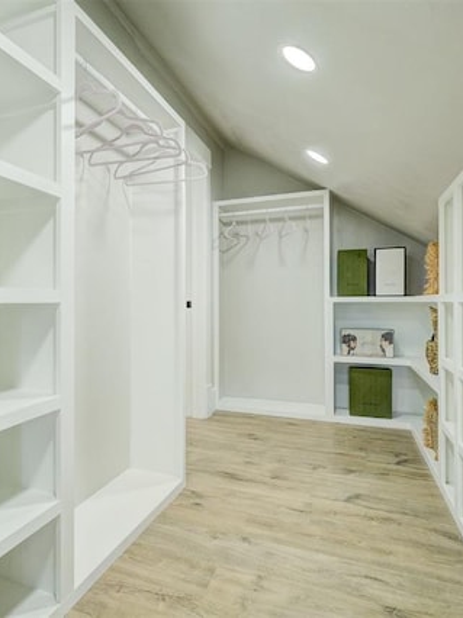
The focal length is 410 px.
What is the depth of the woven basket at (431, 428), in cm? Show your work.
Edges: (433, 397), (433, 457)
Actual size ≈ 36.6 cm
Size in pixels = 457 − 397 = 60 px
Depth = focal length × actual size ÷ size in pixels = 410 × 36.6 ÷ 60 = 250.1 cm
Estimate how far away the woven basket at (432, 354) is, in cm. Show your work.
Edges: (432, 333), (432, 374)
Actual size ≈ 25.1 cm
Size in pixels = 374 − 333 = 41 px
Depth = focal length × actual size ÷ size in pixels = 410 × 25.1 ÷ 41 = 251.0 cm
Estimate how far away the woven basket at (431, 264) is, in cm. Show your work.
Edges: (432, 241), (431, 295)
Actual size ≈ 32.2 cm
Size in pixels = √((432 − 431)² + (295 − 241)²) = 54 px
Depth = focal length × actual size ÷ size in pixels = 410 × 32.2 ÷ 54 = 244.5 cm
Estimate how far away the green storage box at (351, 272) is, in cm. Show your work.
Edges: (353, 249), (353, 296)
Actual size ≈ 37.6 cm
Size in pixels = 296 − 249 = 47 px
Depth = focal length × actual size ÷ size in pixels = 410 × 37.6 ÷ 47 = 328.0 cm
